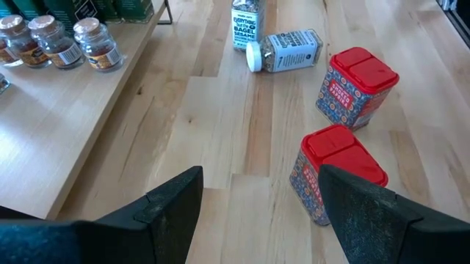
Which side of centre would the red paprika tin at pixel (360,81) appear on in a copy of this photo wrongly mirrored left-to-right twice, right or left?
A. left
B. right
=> B.
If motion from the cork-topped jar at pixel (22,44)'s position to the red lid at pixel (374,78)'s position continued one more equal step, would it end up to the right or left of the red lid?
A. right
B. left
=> A.
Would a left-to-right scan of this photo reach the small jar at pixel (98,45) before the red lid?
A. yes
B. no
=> A.
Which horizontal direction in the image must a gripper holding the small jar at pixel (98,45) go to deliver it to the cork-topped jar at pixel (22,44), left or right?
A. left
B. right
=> A.
